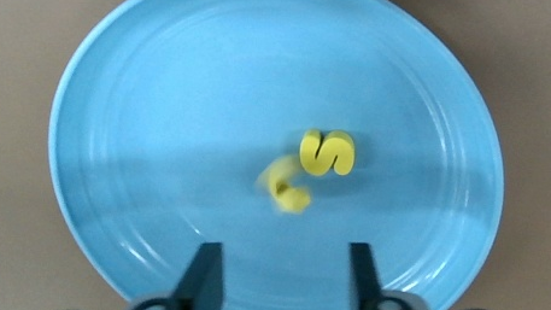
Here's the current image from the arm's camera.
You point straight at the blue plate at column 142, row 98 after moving seven centimetres to the left and five centimetres up.
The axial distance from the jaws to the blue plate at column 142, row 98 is five centimetres.
